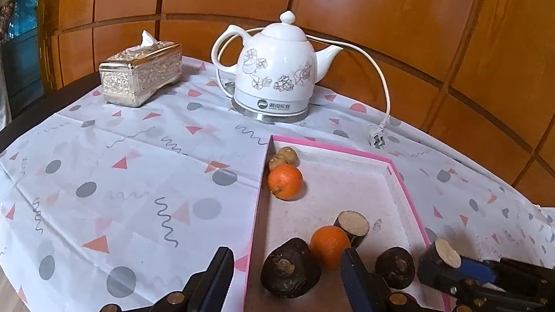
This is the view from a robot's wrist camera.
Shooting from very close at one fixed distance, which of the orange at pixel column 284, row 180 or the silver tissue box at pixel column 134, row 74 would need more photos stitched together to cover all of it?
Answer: The silver tissue box.
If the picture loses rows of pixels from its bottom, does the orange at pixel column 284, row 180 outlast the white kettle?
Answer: No.
